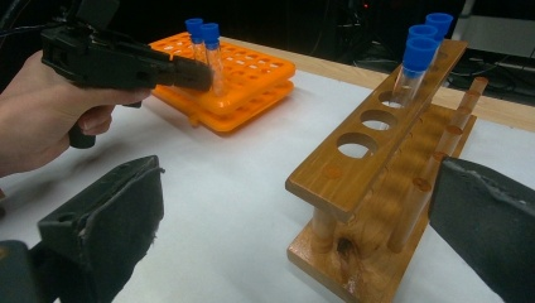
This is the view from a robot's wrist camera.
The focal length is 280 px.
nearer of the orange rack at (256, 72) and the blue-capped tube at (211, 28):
blue-capped tube
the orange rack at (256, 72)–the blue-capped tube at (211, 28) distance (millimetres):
94
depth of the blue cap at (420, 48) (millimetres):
161
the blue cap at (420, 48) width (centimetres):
1.5
